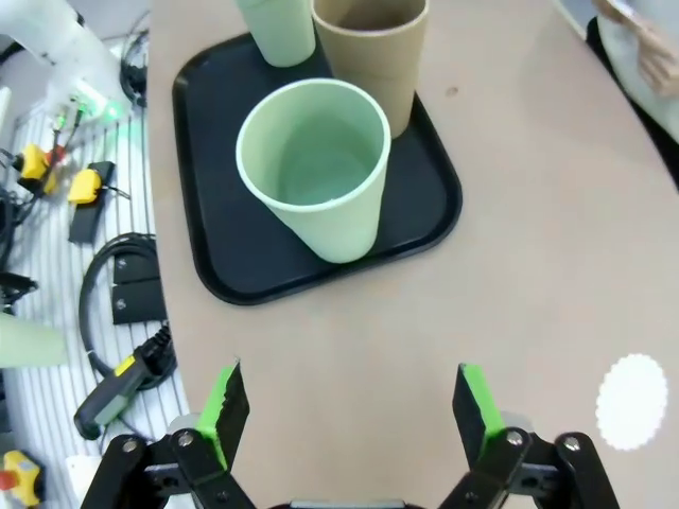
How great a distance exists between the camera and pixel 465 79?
15.08 inches

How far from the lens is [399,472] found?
30.4cm

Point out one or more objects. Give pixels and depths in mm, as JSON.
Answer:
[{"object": "coaster", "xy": [632, 400], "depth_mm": 287}]

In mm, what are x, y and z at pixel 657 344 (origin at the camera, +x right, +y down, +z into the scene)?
(328, 78, 296)

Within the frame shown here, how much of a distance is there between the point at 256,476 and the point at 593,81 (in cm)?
58.7

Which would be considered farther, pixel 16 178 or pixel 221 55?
pixel 16 178

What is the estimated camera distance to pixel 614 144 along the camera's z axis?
1.141 feet

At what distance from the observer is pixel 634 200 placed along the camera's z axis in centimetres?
33.2

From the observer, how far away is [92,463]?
1.431 feet

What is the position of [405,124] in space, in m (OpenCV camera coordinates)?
(0.064, -0.143, 0.360)

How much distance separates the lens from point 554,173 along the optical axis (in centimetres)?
34.8

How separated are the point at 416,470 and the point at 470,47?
0.464m

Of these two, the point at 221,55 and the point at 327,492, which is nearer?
the point at 327,492

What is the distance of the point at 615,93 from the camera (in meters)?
0.362

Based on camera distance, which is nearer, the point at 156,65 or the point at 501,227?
the point at 501,227

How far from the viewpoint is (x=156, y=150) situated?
0.405 meters

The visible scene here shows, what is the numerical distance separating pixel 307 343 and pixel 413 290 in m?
0.106

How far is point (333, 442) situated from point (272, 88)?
14.92 inches
